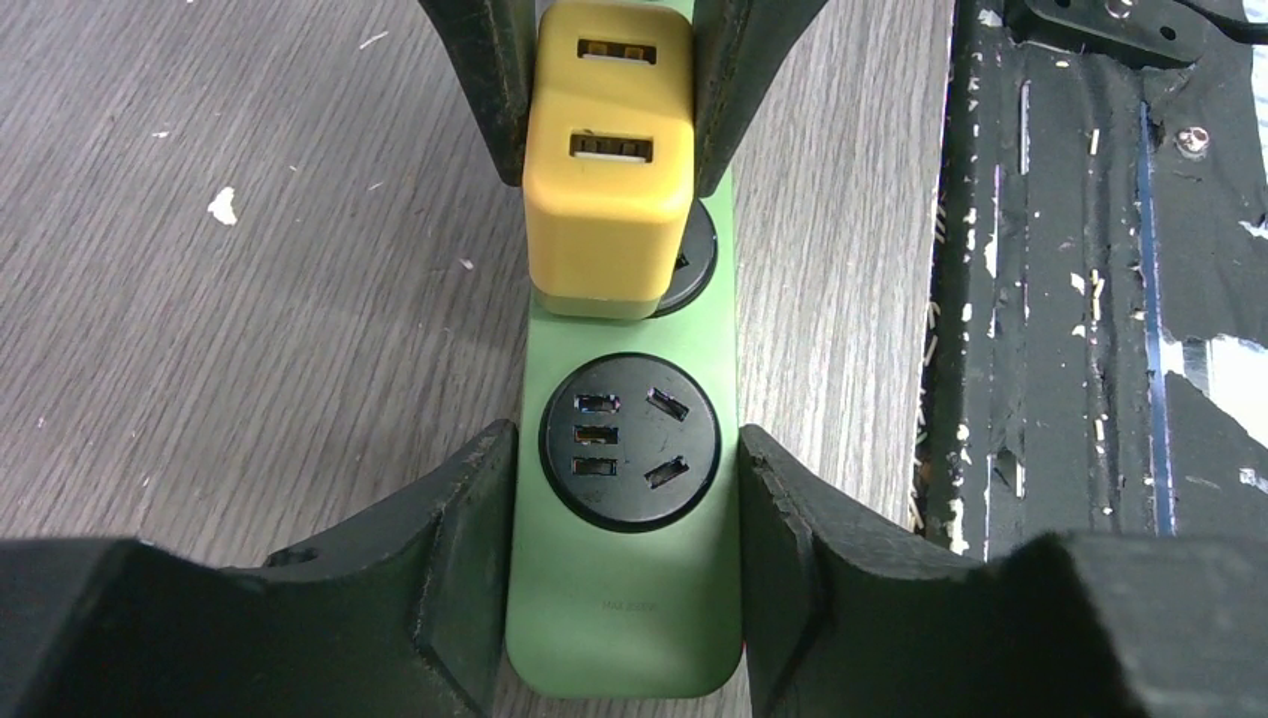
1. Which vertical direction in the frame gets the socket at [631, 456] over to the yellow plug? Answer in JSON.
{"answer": "up"}
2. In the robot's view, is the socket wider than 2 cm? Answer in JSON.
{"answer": true}
